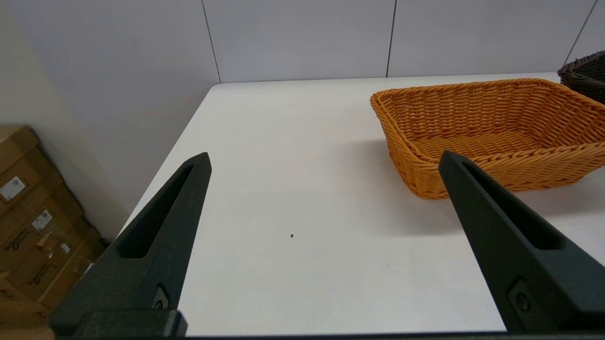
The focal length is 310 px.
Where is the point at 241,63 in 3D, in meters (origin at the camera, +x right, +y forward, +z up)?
(-0.149, 0.691, 0.252)

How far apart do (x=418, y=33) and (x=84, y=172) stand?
3.308 feet

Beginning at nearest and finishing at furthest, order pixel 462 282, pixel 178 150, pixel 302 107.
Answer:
pixel 462 282 → pixel 178 150 → pixel 302 107

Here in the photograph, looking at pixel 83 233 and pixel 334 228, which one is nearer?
pixel 334 228

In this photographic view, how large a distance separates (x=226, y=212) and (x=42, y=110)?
0.74m

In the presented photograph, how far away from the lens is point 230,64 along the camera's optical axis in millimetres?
693

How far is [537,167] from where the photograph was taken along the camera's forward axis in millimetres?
356

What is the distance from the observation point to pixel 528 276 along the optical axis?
0.07 metres

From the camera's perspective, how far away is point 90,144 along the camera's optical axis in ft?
2.81

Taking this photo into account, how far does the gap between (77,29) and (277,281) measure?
706 mm

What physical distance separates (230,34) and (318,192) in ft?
1.43

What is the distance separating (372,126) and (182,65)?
1.510 ft

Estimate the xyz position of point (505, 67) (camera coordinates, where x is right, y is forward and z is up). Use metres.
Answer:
(0.451, 0.689, 0.243)

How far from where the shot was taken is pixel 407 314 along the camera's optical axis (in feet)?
0.95

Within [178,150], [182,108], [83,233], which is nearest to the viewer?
[178,150]

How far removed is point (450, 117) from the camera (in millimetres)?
482

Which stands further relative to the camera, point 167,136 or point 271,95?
point 167,136

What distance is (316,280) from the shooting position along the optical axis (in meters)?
0.32

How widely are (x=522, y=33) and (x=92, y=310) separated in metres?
0.83

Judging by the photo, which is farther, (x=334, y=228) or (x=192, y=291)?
(x=334, y=228)

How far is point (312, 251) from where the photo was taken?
349mm

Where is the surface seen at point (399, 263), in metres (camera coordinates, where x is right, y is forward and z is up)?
(0.101, 0.334, -0.098)

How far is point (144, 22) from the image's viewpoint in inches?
25.06
